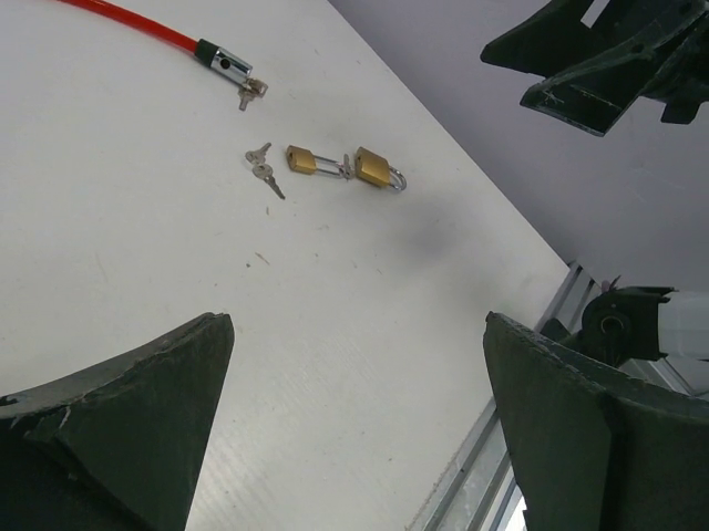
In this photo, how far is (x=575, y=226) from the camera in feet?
2.35

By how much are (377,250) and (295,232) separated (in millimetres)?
96

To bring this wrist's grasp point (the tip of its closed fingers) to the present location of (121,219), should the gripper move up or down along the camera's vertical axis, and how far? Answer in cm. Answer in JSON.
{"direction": "up", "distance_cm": 5.5}

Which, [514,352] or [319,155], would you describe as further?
[319,155]

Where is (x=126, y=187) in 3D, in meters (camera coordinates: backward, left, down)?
(-0.337, 0.178, -0.065)

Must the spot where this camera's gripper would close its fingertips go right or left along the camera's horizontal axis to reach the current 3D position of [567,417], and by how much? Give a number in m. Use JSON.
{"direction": "right", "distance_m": 0.043}

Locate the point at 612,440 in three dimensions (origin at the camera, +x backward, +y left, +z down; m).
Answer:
(-0.073, -0.044, 0.029)

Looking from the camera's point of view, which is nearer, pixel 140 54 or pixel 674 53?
pixel 674 53

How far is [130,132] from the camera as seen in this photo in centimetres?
37.0

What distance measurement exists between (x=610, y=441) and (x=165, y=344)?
9.9cm

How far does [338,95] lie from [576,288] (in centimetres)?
46.3

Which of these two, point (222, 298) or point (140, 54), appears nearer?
point (222, 298)

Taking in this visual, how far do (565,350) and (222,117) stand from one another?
0.42 m

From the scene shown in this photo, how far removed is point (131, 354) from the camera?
0.10 metres

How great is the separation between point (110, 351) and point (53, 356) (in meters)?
0.03

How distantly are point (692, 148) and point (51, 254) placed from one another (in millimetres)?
751

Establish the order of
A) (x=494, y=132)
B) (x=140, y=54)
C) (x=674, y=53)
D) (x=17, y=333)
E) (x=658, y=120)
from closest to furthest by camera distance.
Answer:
1. (x=17, y=333)
2. (x=674, y=53)
3. (x=140, y=54)
4. (x=658, y=120)
5. (x=494, y=132)

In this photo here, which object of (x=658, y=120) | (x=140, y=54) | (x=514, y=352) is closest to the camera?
(x=514, y=352)

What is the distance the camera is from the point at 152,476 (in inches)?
3.74

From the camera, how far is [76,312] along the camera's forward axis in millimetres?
269

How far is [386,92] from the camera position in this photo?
2.269ft

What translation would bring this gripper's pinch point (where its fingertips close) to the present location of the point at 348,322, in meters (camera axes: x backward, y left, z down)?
(-0.234, 0.006, 0.028)

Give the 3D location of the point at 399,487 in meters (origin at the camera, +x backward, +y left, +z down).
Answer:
(-0.322, -0.033, 0.162)

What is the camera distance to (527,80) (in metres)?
0.67

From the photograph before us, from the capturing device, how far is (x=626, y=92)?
0.32 metres

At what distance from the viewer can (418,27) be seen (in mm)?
741

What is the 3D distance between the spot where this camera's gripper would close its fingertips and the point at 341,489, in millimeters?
200
